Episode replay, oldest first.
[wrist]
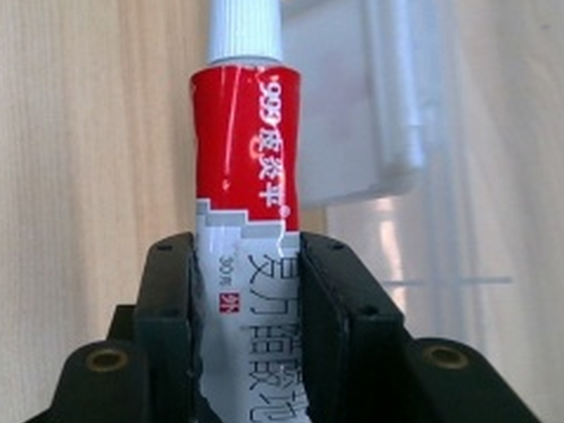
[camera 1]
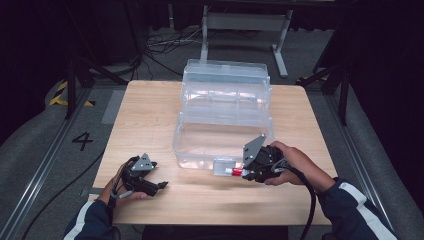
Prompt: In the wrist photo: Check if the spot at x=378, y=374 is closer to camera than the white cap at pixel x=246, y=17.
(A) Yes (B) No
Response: (A) Yes

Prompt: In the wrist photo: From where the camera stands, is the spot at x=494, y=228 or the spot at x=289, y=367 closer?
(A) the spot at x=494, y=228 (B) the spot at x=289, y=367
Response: (B) the spot at x=289, y=367

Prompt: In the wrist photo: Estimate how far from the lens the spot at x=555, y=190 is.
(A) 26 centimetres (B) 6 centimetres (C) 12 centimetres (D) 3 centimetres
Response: (A) 26 centimetres

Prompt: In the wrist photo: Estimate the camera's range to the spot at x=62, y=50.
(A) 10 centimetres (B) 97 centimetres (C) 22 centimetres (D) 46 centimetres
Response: (C) 22 centimetres

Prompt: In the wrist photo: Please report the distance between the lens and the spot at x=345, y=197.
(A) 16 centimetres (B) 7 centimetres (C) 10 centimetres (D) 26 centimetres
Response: (A) 16 centimetres

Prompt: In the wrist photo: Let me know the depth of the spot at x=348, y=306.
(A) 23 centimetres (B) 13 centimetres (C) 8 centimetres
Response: (C) 8 centimetres

